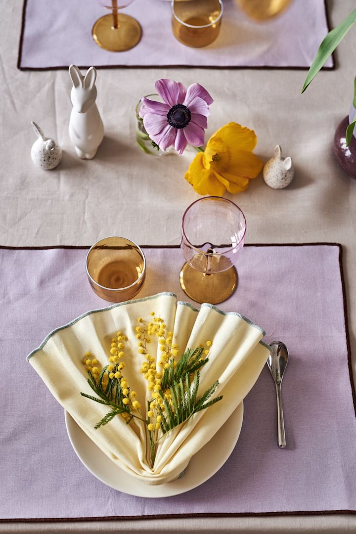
[request] what is distance of the amber drinking glass seen at [210, 248] to the camera
Report lengths in mm.
[reply] approximately 1012 mm
[request] what is distance of the silver spoon to the camera
Report lengths in mm.
[reply] approximately 954 mm
[request] what is distance of the pale yellow napkin seen at [188, 332] to the camera
Report lengths in mm.
[reply] approximately 940 mm
[request] what is distance of the mimosa sprig seen at [159, 381] to the camera
Report lengths in mm.
[reply] approximately 893 mm
[request] what is distance of the white ceramic plate to the camera
Report lengths in mm.
[reply] approximately 883 mm
